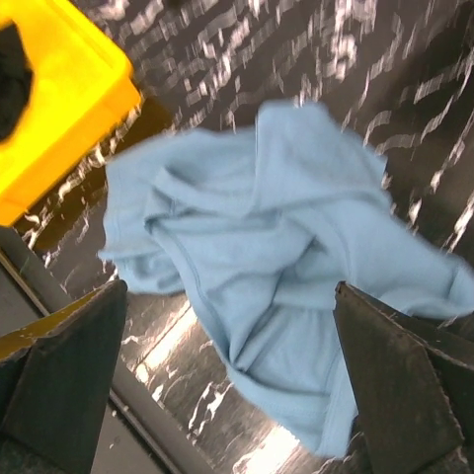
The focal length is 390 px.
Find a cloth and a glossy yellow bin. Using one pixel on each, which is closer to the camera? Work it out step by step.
Cloth: at (253, 219), depth ≈ 33.1 cm
Glossy yellow bin: at (7, 180), depth ≈ 38.8 cm
Compare the depths: 33.1 < 38.8
Answer: cloth
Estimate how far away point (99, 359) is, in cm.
11.9
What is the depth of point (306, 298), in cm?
32.0
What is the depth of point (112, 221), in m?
0.41
